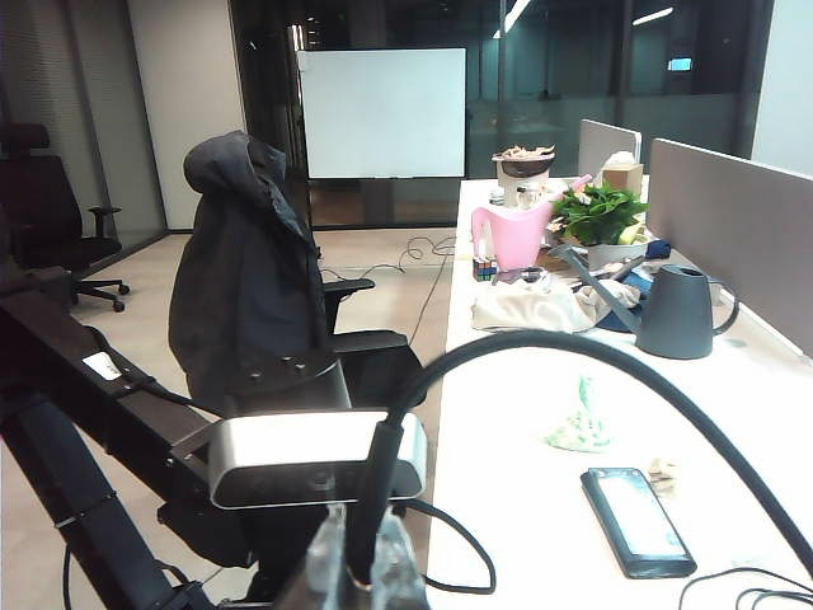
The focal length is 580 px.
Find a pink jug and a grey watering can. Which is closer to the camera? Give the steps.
Pink jug: pixel (517, 229), depth ≈ 156.3 cm
Grey watering can: pixel (673, 327), depth ≈ 115.9 cm
Depths: 115.9 < 156.3
Closer: grey watering can
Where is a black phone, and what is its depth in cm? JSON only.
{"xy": [648, 545], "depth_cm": 66.3}
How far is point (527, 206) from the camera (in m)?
2.107
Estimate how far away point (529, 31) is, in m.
3.938
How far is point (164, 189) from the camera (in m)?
5.244
